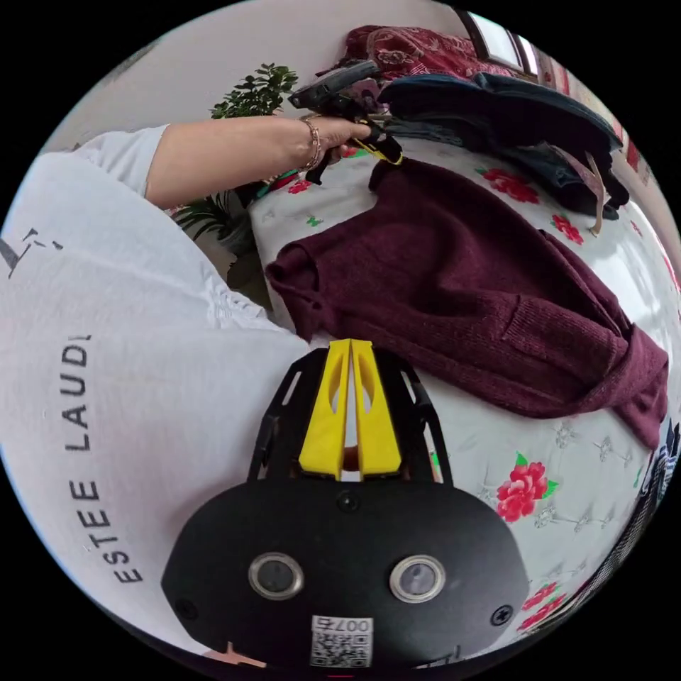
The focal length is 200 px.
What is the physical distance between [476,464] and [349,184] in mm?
614

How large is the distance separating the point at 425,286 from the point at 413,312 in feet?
0.143

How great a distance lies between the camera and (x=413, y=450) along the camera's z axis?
0.062 meters

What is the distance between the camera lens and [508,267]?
0.223 m

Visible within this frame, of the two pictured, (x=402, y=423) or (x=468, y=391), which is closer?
(x=402, y=423)

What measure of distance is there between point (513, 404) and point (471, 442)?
68 millimetres

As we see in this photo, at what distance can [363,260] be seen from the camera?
27.9cm

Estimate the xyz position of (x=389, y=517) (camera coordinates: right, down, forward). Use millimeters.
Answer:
(12, 44, 39)

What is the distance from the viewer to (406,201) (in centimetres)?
30.1

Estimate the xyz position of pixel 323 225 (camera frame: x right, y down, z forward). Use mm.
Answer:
(-40, -258, 375)

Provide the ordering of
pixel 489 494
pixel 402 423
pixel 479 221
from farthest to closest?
pixel 479 221
pixel 489 494
pixel 402 423

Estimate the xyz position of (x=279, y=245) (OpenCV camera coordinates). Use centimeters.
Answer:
(-13.9, -22.4, 39.6)

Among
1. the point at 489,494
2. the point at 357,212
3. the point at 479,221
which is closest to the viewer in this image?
the point at 489,494

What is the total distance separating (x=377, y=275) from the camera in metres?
0.272

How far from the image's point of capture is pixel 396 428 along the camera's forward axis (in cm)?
6.9

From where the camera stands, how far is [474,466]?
0.610 feet

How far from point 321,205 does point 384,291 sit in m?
0.312

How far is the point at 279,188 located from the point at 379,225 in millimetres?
446

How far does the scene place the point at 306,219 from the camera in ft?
1.306

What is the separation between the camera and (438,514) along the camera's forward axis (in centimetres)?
3.8

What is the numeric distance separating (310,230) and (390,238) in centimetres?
19.3

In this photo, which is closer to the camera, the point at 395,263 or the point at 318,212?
the point at 395,263

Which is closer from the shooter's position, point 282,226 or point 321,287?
point 321,287
